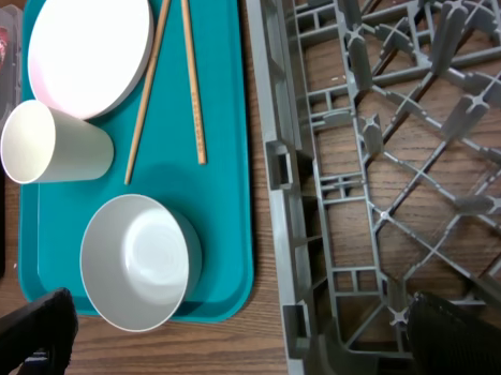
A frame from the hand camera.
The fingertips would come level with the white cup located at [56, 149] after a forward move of 8 inches.
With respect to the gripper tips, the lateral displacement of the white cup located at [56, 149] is 6 inches to the left.
